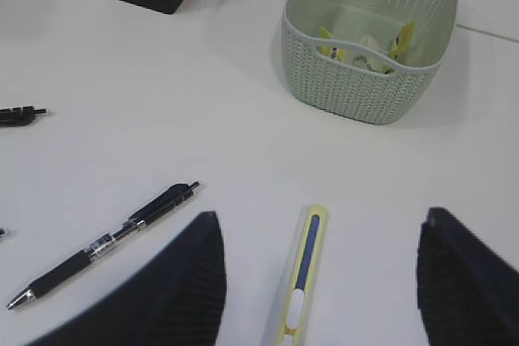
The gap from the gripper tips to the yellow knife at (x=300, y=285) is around 25.1 centimeters.
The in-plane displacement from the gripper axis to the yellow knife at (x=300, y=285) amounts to 1.0 centimeters left and 18.1 centimeters down.
